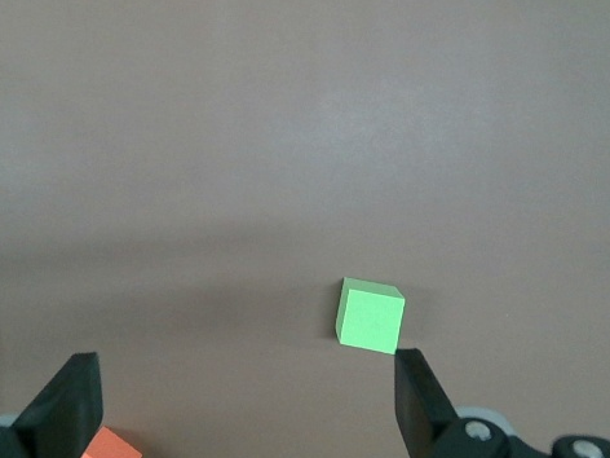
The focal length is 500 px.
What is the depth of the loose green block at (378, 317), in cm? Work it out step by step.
Real size ≈ 6.9 cm
Opposite edges: (338, 309), (402, 322)
Apparent size = √((402 − 338)² + (322 − 309)²) = 65 px
Depth = focal length × real size / apparent size = 500 × 6.9 / 65 = 53.1 cm
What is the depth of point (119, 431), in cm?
59.3
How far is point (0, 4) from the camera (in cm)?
59.5
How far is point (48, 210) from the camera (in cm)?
59.5
